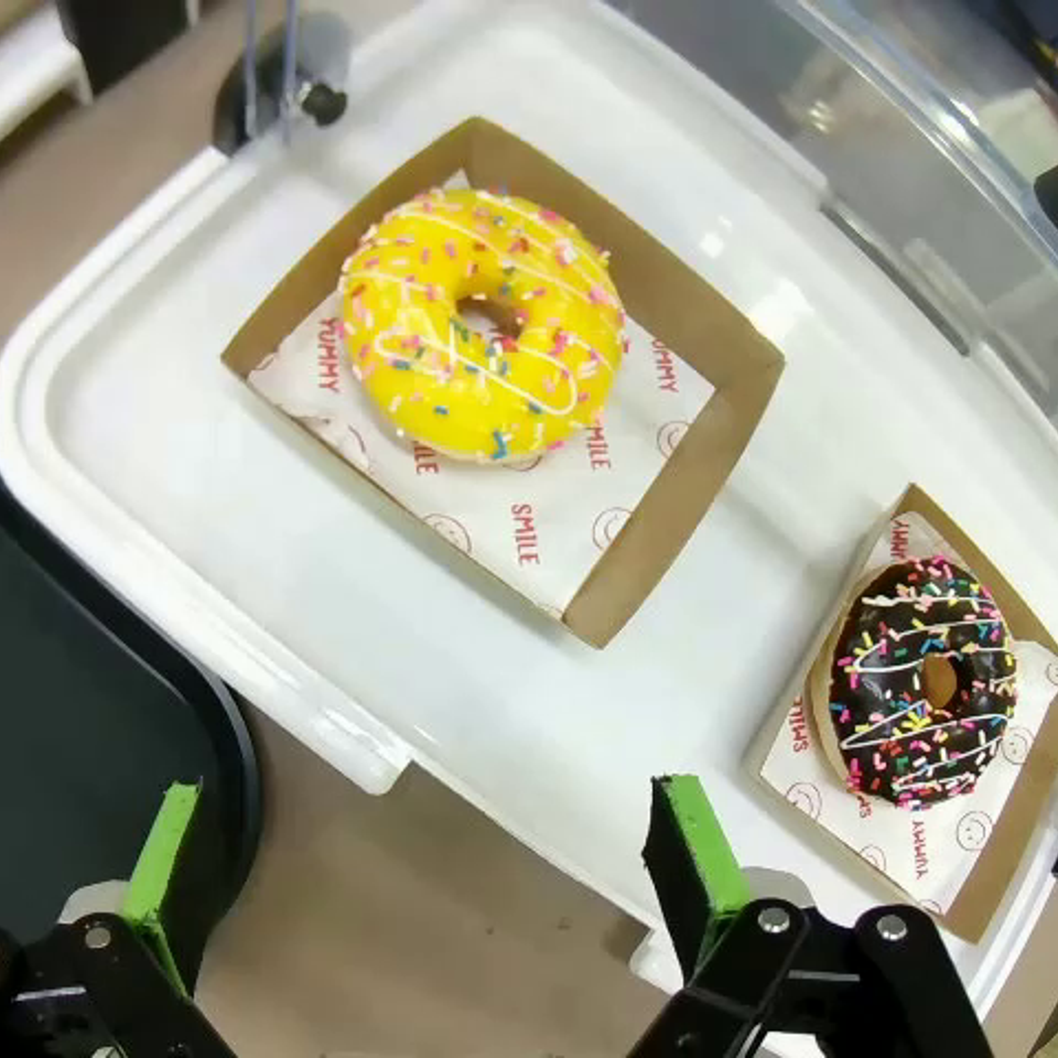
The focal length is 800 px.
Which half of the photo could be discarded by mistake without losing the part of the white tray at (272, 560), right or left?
Right.
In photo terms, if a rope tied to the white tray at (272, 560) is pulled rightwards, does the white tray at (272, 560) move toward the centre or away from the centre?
Toward the centre.
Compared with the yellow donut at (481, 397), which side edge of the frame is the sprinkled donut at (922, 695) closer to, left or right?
Right.
